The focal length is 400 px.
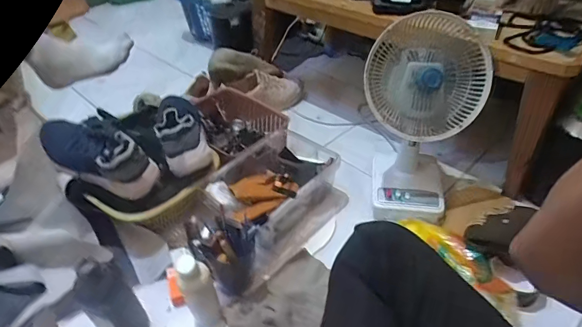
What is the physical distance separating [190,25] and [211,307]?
1.102 meters

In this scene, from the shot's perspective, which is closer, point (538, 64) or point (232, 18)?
point (538, 64)

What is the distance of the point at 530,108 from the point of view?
76.4 centimetres

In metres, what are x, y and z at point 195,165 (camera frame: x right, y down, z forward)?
(-0.175, 0.003, 0.740)

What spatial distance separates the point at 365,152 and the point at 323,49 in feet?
1.837

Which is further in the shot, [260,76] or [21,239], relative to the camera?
[260,76]

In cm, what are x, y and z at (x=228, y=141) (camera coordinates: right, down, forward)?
(-14.2, -5.0, 91.6)

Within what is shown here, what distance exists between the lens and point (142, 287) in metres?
0.701

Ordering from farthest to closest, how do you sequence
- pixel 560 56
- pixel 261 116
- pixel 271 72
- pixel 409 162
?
1. pixel 271 72
2. pixel 261 116
3. pixel 409 162
4. pixel 560 56

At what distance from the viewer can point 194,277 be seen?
563 mm

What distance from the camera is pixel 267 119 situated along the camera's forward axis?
93.3cm

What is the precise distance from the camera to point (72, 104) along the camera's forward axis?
1.174 metres

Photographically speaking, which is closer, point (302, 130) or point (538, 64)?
point (538, 64)

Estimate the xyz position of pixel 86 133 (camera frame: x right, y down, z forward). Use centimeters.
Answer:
(-37.2, -5.4, 73.1)

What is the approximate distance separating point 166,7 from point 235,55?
0.842 metres

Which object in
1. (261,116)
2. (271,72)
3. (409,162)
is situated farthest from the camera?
(271,72)

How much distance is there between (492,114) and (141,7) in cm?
145.6

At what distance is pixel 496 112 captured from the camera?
3.738 feet

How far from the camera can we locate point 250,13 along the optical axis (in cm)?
110.1

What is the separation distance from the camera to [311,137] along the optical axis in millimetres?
1030

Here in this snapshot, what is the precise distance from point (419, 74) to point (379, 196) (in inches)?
9.47

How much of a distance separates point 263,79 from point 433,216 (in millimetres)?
555

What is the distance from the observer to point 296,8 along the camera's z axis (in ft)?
3.152
